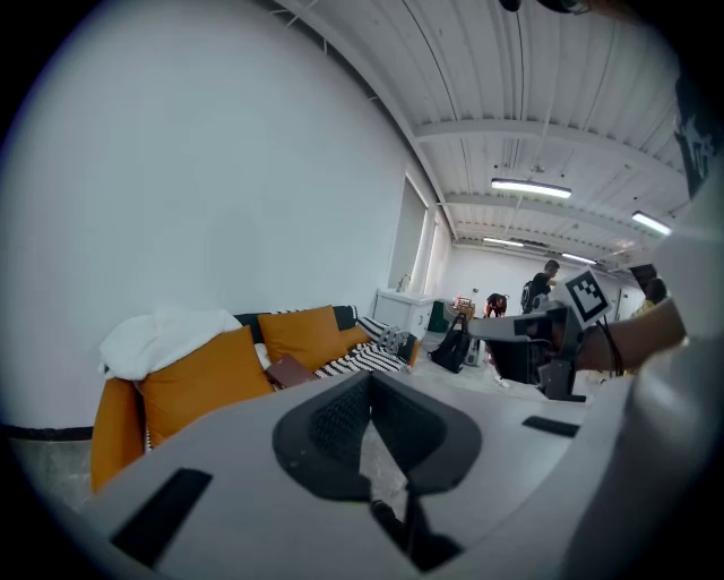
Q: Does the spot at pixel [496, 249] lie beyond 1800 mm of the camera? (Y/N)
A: Y
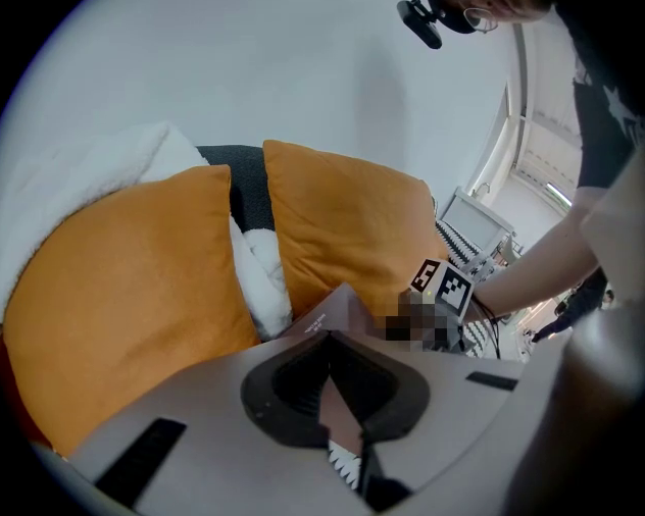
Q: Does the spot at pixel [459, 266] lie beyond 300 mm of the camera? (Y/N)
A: Y
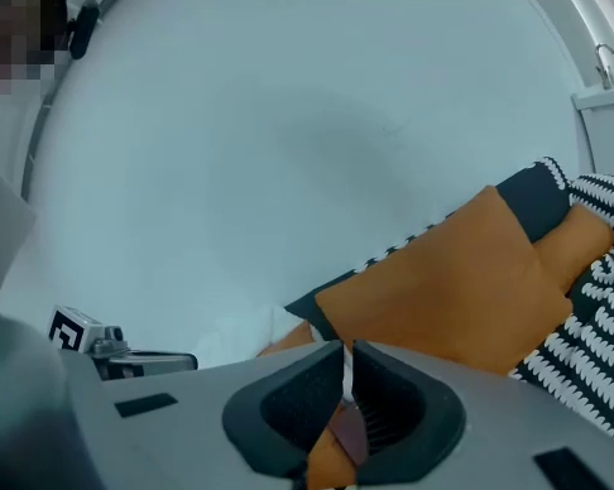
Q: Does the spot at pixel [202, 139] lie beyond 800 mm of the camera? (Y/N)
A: N
